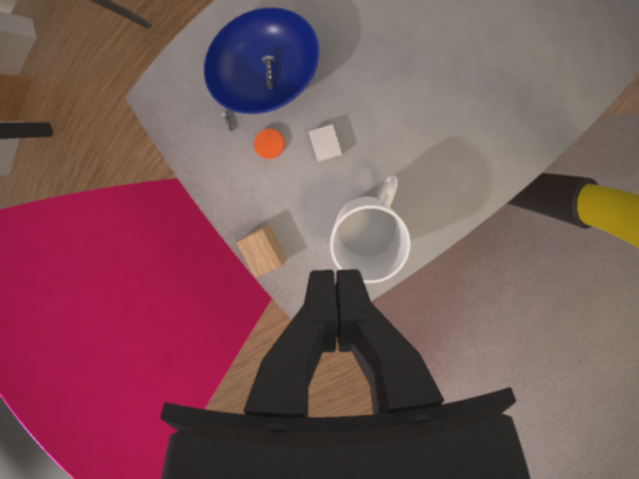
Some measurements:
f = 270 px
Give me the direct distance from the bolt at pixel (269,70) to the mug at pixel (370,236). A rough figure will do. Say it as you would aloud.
Twenty-eight centimetres.
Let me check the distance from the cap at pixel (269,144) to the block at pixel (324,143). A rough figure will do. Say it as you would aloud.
Eight centimetres.
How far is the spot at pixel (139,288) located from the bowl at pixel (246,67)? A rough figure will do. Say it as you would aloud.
Fifty-one centimetres.
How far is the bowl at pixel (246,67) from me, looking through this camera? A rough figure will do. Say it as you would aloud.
Thirty-four centimetres.
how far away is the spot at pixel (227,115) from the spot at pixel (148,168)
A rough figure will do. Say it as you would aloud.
One hundred seven centimetres.
